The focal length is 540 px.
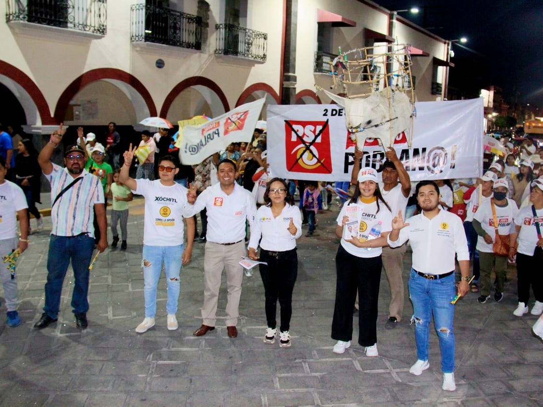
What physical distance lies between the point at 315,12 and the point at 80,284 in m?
20.0

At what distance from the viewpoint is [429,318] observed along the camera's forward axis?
16.3 ft

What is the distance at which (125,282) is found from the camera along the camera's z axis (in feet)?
24.6

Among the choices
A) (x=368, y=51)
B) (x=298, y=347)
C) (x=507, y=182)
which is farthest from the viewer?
(x=368, y=51)

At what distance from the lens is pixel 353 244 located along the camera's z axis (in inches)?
201

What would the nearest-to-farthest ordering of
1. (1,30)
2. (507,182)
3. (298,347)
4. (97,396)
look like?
(97,396) < (298,347) < (507,182) < (1,30)

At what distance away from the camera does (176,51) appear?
1651 centimetres

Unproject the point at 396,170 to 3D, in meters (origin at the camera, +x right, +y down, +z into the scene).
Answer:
(1.37, -0.37, 5.91)

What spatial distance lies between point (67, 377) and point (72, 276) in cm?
307

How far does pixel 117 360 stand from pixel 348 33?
23.8m

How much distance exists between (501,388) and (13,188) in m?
5.32

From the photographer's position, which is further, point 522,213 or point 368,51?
point 368,51

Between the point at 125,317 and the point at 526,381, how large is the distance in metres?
4.24

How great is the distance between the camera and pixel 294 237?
17.8ft

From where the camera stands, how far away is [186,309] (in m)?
6.54

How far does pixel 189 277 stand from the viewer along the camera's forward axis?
7760 mm

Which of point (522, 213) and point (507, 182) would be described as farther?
point (507, 182)

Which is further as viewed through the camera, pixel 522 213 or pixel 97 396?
pixel 522 213

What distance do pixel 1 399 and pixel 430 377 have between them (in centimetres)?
369

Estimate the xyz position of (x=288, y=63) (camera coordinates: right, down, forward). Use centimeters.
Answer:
(56, -457, 1768)

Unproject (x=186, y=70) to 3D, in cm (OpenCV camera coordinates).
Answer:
(-267, -419, 1718)

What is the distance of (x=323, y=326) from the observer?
615 cm

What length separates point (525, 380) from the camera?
4.95m
